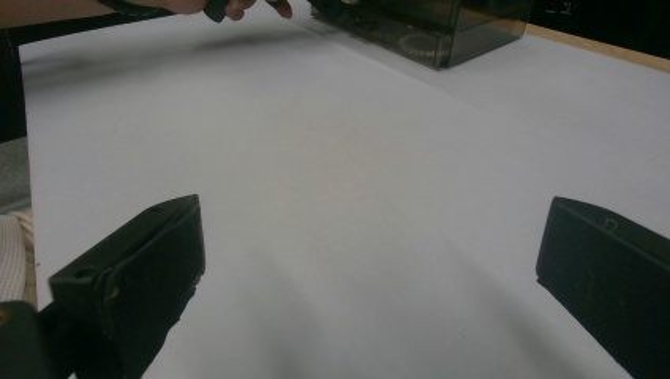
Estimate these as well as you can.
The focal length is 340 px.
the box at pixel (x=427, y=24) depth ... 33.4 cm
